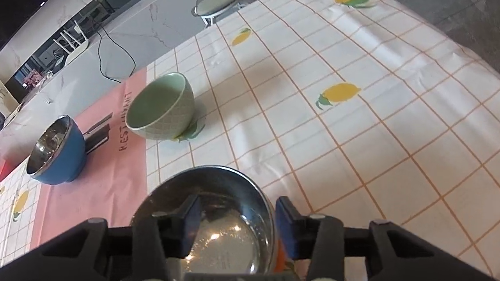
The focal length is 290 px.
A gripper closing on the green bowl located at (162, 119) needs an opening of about 0.084 metres.
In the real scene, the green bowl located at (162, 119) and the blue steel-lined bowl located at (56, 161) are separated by 0.209 metres, point to point.
